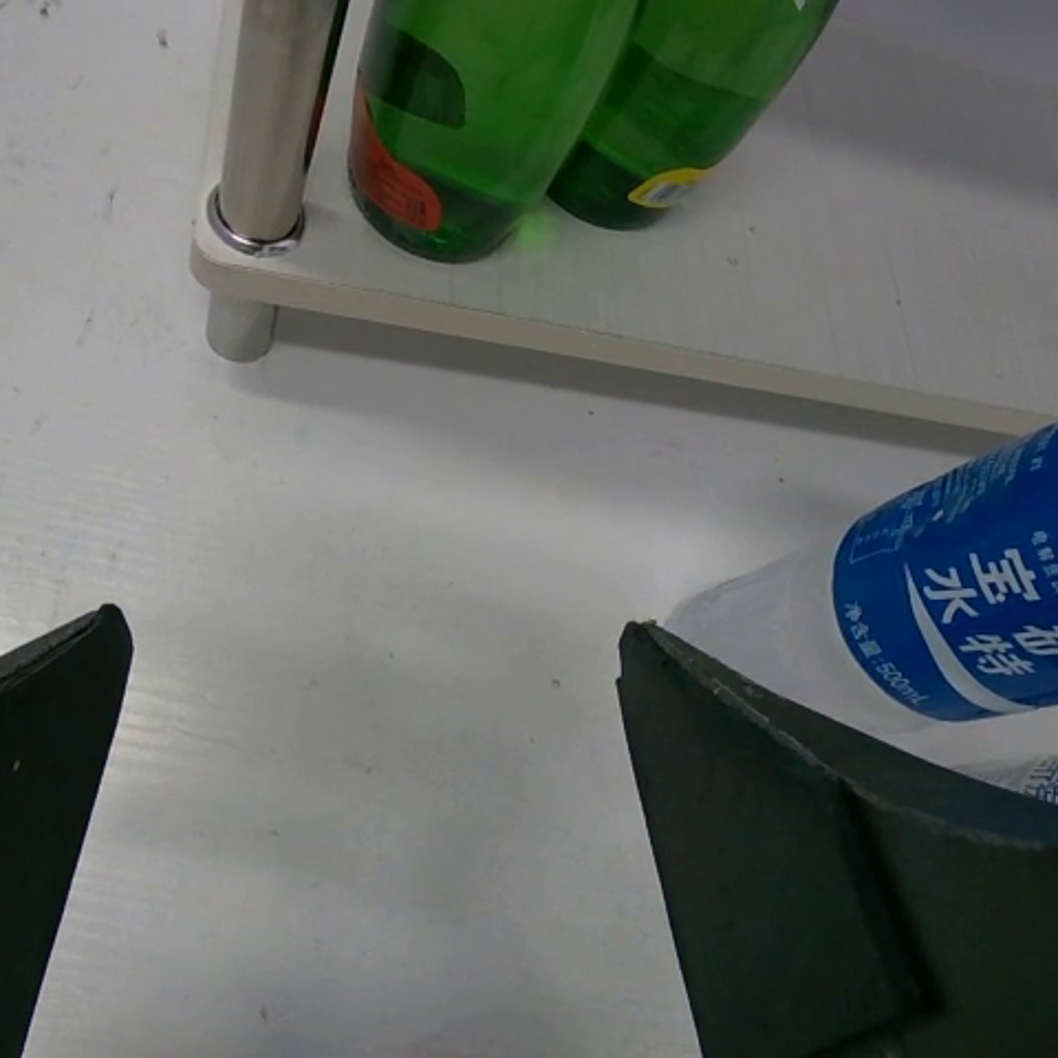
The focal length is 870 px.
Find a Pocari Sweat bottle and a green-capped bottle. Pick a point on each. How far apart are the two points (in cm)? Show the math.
Pocari Sweat bottle: at (959, 605), depth ≈ 20.5 cm
Green-capped bottle: at (479, 89), depth ≈ 22.0 cm
Gap in the image plane ≈ 17.4 cm
Depth gap = 22.0 − 20.5 = 1.5 cm
Straight-line distance = √(gap in the image plane² + depth gap²) = √(17.4² + 1.5²) = 17.5 cm
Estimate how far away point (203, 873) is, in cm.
26.0
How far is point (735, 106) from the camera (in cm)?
25.6
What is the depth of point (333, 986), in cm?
25.9
